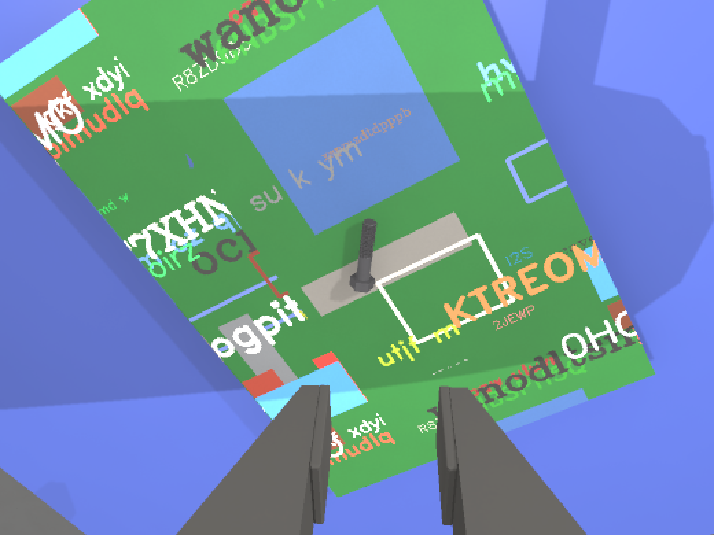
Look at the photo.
Can you tell how far the book located at (312, 143) is from the camera? Give it in cm. Number only. Answer: 23.0
Can you tell how far the point at (337, 162) is from the camera? Give it in cm. Number only. Answer: 23.3
Can you tell how far the bolt located at (364, 258) is from the camera? Give it in cm. Number only. Answer: 24.3
Can you tell how far the point at (424, 472) is from the camera? Give it in cm. Number only. Answer: 31.5
Can you tell how far the point at (110, 402) is from the camera? Give it in cm. Number only. Answer: 30.3
Can you tell how far the point at (45, 238) is from the camera? Give it in cm. Number only. Answer: 26.5
